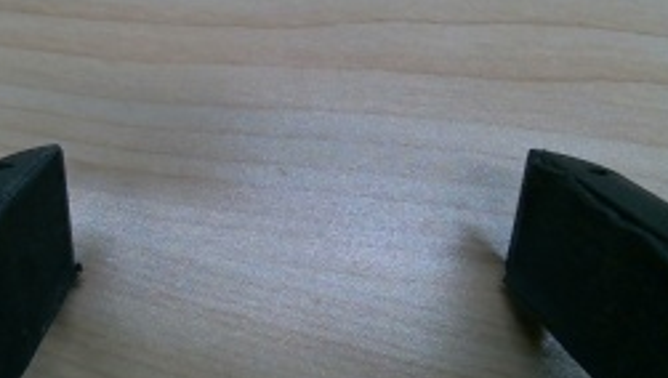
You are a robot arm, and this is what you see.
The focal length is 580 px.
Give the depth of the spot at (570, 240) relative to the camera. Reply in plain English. Looks like 8.4 cm.
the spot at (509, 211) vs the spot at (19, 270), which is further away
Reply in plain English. The spot at (509, 211).
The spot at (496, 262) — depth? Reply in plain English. Roughly 10.9 cm.
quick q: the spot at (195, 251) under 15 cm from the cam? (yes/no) yes
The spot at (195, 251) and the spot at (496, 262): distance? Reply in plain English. About 5.4 cm apart.
